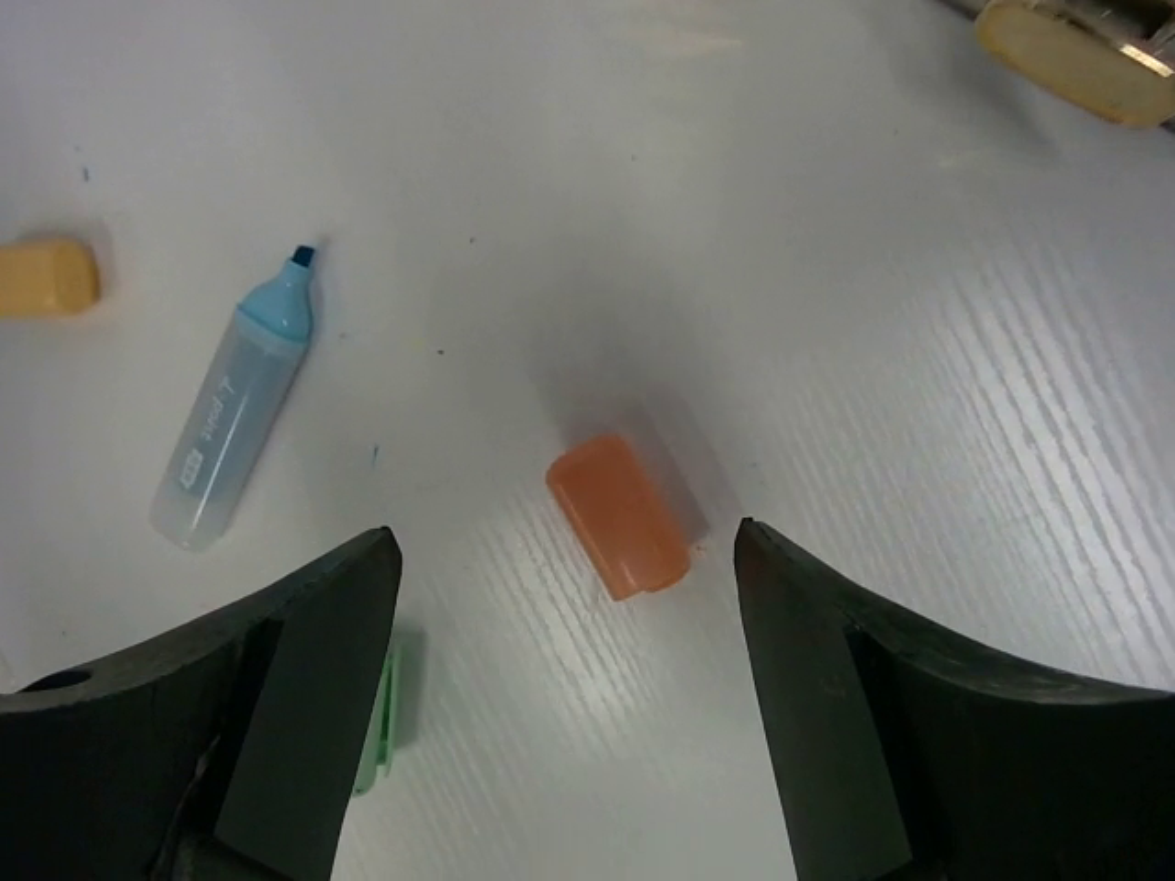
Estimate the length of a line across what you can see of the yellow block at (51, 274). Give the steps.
Actual size ≈ 2.6 cm
Edge pixels: (51, 237), (51, 318)
Size in the image = 318 - 237 = 81 px
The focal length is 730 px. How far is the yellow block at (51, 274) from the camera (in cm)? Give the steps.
Depth = focal length × actual size / size in the image = 730 × 2.6 / 81 = 23.4 cm
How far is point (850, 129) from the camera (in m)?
0.17
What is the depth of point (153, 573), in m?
0.25
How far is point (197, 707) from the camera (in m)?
0.07
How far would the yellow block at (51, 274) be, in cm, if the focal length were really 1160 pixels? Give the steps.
Depth = focal length × actual size / size in the image = 1160 × 2.6 / 81 = 37.2 cm
